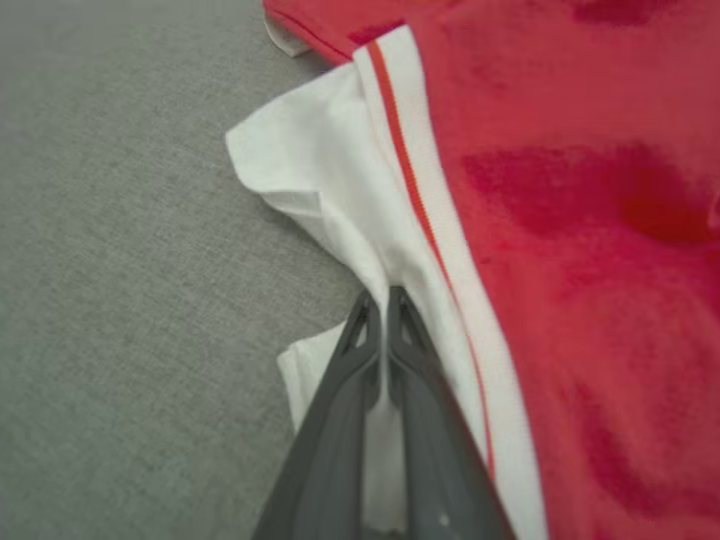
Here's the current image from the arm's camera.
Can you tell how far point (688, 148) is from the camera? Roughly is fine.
9 centimeters
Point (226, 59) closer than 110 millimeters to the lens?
no
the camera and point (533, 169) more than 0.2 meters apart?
no
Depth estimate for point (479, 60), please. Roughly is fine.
11 centimeters
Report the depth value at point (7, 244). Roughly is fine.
13 centimeters
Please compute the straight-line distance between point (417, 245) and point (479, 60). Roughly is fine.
6 centimeters
